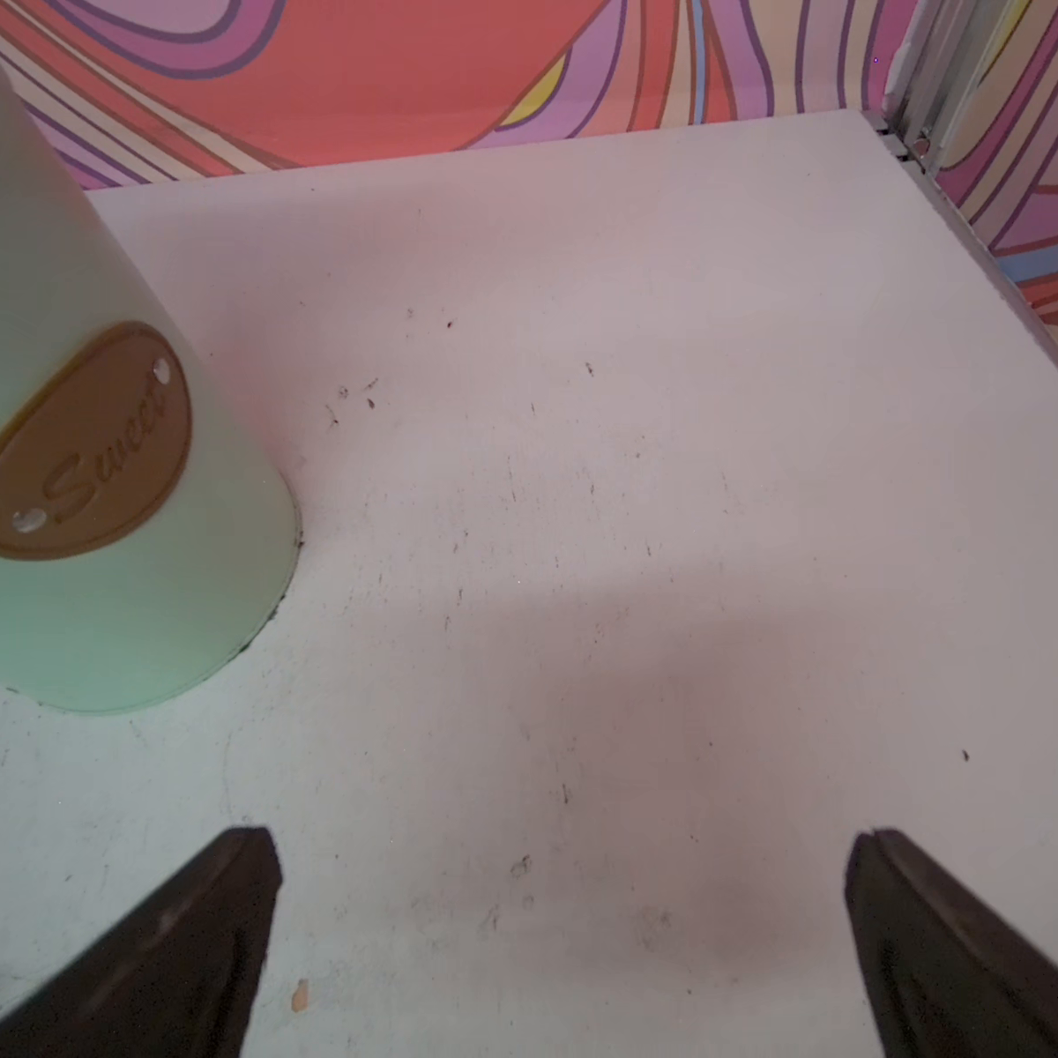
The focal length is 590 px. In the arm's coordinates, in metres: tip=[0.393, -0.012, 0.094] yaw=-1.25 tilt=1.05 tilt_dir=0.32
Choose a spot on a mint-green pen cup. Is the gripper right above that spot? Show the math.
Mint-green pen cup: pixel (22, 501)
Where the gripper would land: (578, 903)
Offset right in the picture: about -0.121 m
Offset up in the picture: about 0.064 m
Picture right, in the arm's axes = (cos(yaw), sin(yaw)) = (cos(-1.25), sin(-1.25)) = (0.315, -0.949)
Picture up, in the arm's axes = (-sin(yaw), cos(yaw)) = (0.949, 0.315)
Move = offset right * picture right + offset up * picture up = -0.121 * (0.315, -0.949) + 0.064 * (0.949, 0.315) = (0.023, 0.135) m
New position = tip + move = (0.393, -0.012) + (0.023, 0.135) = (0.416, 0.123) m
Distance to move = sqrt(0.023^2 + 0.135^2) = 0.137 m
Lined up (within 0.02 m)? 0.137 >= 0.02, so no
